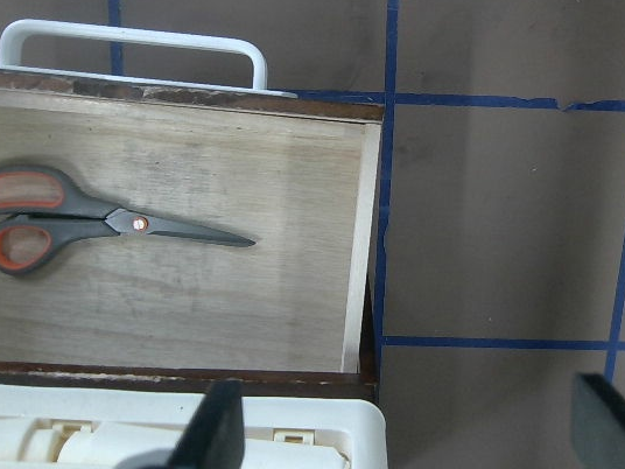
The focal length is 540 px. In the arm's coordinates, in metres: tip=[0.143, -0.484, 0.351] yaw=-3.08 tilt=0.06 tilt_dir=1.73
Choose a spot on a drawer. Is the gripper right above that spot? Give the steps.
Drawer: at (362, 249)
Where the gripper would land: (374, 195)
Error right in the picture ≈ -0.012 m
Error up in the picture ≈ -0.014 m
Picture right, in the arm's axes = (cos(yaw), sin(yaw)) = (cos(-3.08), sin(-3.08)) = (-0.998, -0.062)
Picture up, in the arm's axes = (-sin(yaw), cos(yaw)) = (0.062, -0.998)
Move = error right * picture right + error up * picture up = -0.012 * (-0.998, -0.062) + (-0.014) * (0.062, -0.998) = (0.011, 0.015) m
New position = tip + move = (0.143, -0.484) + (0.011, 0.015) = (0.154, -0.469) m
Distance to move = sqrt(0.011^2 + 0.015^2) = 0.019 m
Lined up (within 0.02 m)? 0.019 < 0.02, so yes
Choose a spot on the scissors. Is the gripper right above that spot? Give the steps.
Scissors: at (91, 224)
Where the gripper would land: (374, 195)
Error right in the picture ≈ -0.196 m
Error up in the picture ≈ 0.007 m, ignoring height (the point only appears below the landing spot because of the viewpoint)
Picture right, in the arm's axes = (cos(yaw), sin(yaw)) = (cos(-3.08), sin(-3.08)) = (-0.998, -0.062)
Picture up, in the arm's axes = (-sin(yaw), cos(yaw)) = (0.062, -0.998)
Move = error right * picture right + error up * picture up = -0.196 * (-0.998, -0.062) + 0.007 * (0.062, -0.998) = (0.196, 0.005) m
New position = tip + move = (0.143, -0.484) + (0.196, 0.005) = (0.339, -0.479) m
Distance to move = sqrt(0.196^2 + 0.005^2) = 0.196 m
Lined up (within 0.02 m)? 0.196 >= 0.02, so no
